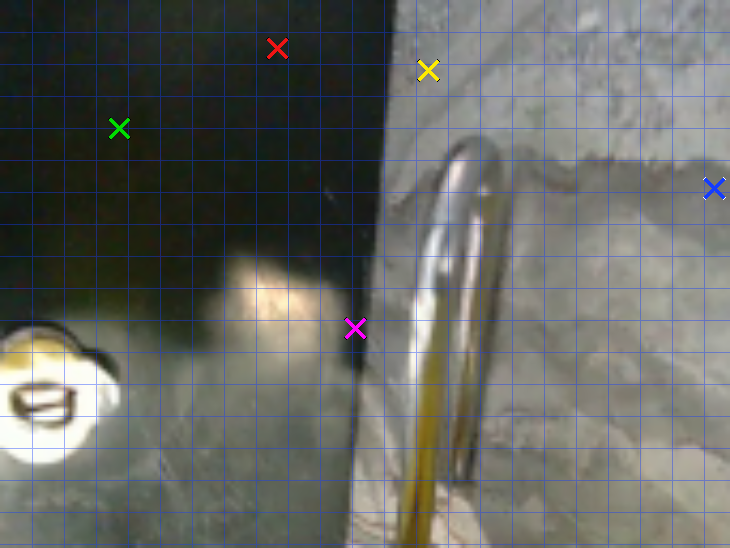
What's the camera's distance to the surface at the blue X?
approx. 6.2 cm
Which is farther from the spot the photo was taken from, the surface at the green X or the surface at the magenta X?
the surface at the magenta X
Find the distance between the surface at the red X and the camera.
approx. 10.8 cm
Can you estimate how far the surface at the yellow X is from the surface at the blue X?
approx. 5.5 cm
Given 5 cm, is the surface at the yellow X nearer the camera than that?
nope
